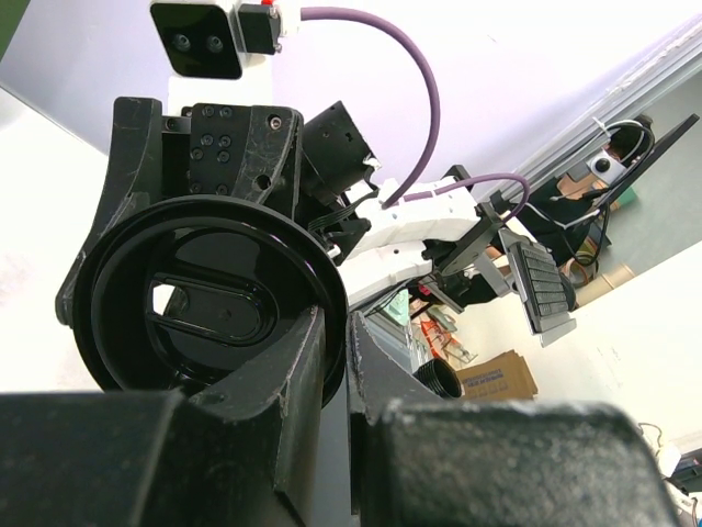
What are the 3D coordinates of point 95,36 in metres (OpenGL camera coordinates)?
(-0.382, 0.350, -0.645)

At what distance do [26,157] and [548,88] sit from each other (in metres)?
0.792

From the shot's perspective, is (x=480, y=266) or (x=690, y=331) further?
(x=690, y=331)

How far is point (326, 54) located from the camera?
2.194ft

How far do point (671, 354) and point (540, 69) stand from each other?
5.787 feet

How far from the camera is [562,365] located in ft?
7.233

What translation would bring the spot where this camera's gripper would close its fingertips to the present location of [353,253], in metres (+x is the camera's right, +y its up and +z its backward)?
(0.010, 0.032, -0.264)

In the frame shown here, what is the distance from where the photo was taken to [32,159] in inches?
23.27

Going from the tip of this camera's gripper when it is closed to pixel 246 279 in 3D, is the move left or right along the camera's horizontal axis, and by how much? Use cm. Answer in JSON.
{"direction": "left", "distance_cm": 3.0}

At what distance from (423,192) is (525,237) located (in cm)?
35.8

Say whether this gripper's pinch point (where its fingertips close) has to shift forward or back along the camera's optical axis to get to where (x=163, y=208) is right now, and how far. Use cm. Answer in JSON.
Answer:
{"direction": "back", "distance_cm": 2.0}

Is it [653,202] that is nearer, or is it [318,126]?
[318,126]

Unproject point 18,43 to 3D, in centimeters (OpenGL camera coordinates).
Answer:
(-49.9, 34.0, -64.5)

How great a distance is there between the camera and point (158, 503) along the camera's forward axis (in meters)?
0.034

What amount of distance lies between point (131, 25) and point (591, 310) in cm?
232.7

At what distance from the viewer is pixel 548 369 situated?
7.363 ft

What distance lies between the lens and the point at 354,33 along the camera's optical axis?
0.650m

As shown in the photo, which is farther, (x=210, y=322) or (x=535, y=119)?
(x=535, y=119)

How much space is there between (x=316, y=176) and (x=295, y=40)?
1.488ft

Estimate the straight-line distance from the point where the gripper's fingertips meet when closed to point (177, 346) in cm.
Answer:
6.0

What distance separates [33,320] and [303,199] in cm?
35.7

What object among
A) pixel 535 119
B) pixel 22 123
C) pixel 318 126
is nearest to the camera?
pixel 318 126

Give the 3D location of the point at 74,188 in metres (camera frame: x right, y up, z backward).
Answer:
(-0.396, 0.115, -0.615)

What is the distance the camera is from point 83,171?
647 millimetres

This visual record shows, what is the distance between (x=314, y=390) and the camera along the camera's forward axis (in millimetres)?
115

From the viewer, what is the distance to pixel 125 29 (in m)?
0.640

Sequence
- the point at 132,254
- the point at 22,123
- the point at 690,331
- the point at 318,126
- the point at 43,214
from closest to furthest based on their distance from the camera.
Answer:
the point at 132,254
the point at 318,126
the point at 43,214
the point at 22,123
the point at 690,331
